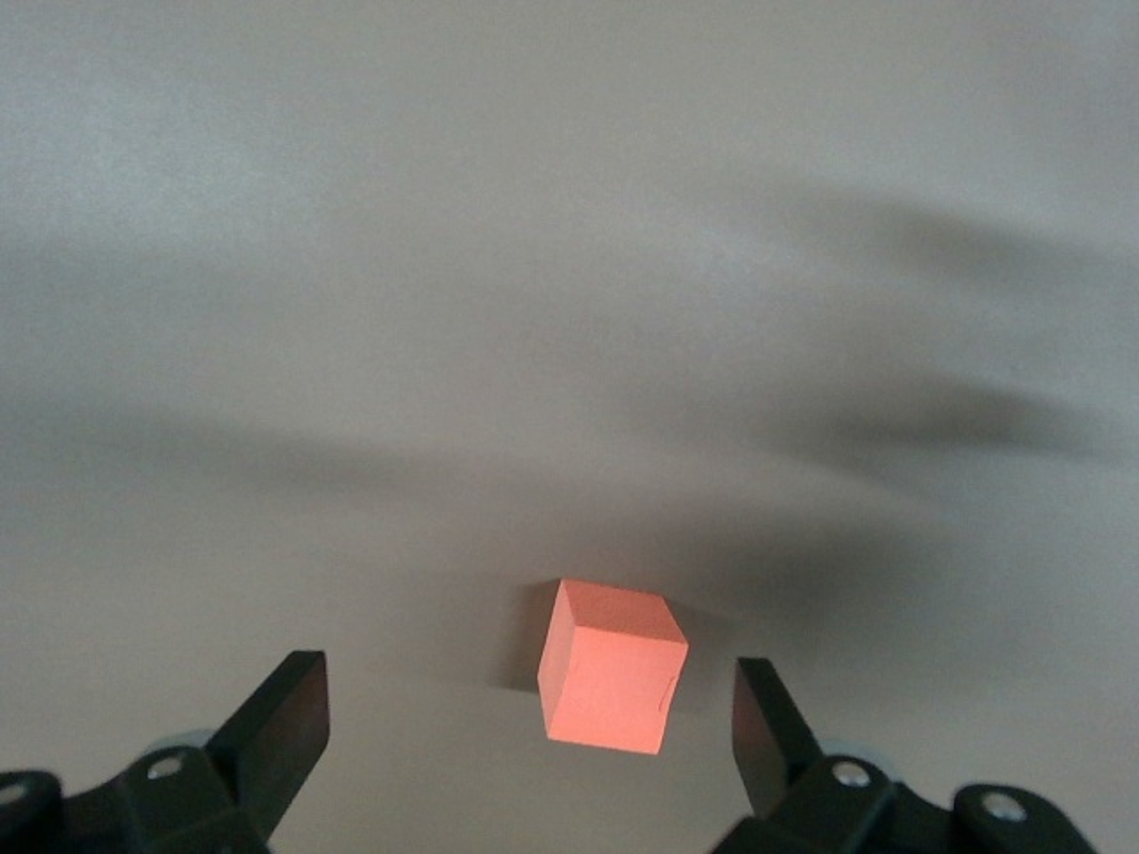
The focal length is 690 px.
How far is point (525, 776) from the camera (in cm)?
41.0
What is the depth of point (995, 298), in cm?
38.1
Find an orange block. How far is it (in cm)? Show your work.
Position in the image: (611, 664)
Edge pixels: (594, 745), (620, 587)
Span in pixels = √((620 − 594)² + (745 − 587)²) = 160 px
Physical span ≈ 8.2 cm
Distance from the camera = focal length × physical span / span in pixels = 690 × 8.2 / 160 = 35.4 cm
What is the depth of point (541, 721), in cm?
40.3
